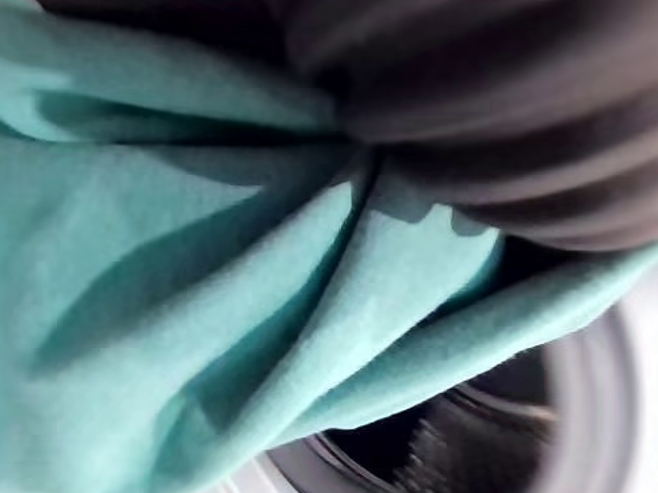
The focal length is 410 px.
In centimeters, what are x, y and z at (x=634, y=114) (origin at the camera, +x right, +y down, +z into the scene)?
(4.5, -2.0, 6.1)

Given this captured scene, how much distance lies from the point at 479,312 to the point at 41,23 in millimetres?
94

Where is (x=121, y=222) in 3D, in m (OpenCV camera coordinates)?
(-0.037, -0.004, 0.072)

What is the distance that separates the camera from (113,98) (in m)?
0.070

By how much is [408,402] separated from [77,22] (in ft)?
0.316

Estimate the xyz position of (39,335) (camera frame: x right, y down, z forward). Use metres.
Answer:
(-0.053, 0.016, 0.074)

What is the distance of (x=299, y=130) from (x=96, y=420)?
66 mm

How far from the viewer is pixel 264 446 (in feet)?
0.250

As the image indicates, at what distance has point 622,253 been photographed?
3.18 inches

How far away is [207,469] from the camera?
77 millimetres

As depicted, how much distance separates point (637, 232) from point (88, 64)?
10.0 centimetres

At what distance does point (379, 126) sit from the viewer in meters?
0.068

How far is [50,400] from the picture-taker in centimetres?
7.5

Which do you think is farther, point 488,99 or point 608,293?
point 608,293

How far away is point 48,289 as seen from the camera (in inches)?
2.87

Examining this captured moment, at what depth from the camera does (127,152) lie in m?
0.073

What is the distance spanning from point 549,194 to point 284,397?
58 mm

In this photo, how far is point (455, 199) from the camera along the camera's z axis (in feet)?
0.244

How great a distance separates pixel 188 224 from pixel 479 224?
2.11 inches
